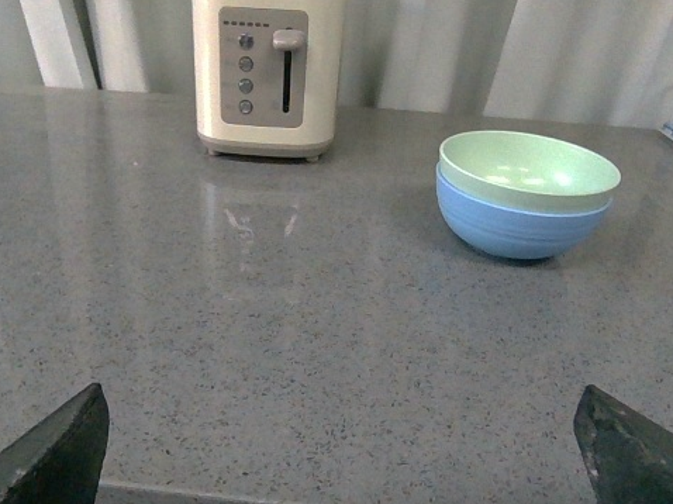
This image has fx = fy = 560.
[request] side-to-side offset of the blue bowl seen at [499, 230] from fingertips
Roughly is fine. Reply in plain English.
[reply] Around 15 centimeters right.
[request] After a 50 centimeters push forward along its pointing axis, is the end effector still shy of the blue bowl seen at [499, 230]? (Y/N)
[reply] N
